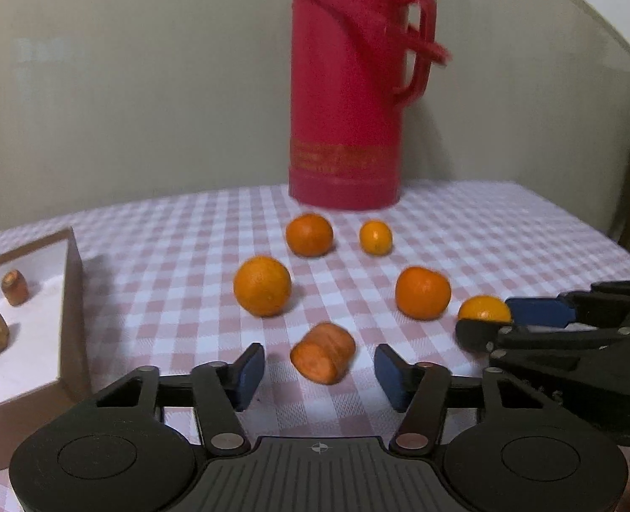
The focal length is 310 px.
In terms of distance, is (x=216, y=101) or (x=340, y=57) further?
(x=216, y=101)

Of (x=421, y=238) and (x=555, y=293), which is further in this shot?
(x=421, y=238)

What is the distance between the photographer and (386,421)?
140 mm

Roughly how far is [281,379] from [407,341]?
0.084 m

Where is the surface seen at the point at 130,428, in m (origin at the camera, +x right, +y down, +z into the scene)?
(-0.043, 0.039, 0.056)

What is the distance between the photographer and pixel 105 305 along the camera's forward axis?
21.3 centimetres

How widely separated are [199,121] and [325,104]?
21.3 cm

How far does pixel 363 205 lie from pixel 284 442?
338mm

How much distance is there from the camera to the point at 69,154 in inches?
15.25

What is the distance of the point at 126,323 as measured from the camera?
0.197 meters

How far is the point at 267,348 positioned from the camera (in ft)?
0.609

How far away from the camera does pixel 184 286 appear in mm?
240

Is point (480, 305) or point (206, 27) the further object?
point (206, 27)

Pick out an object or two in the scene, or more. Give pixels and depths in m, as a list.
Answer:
- cut orange carrot chunk (323, 353): 0.154 m
- tall red thermos (345, 109): 0.324 m
- small kumquat (375, 237): 0.274 m

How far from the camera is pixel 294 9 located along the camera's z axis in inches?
11.72

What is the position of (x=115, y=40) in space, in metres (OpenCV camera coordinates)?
(-0.305, -0.336, 0.323)

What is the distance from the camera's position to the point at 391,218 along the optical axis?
36.2 cm

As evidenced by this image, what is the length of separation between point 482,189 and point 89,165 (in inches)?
26.61
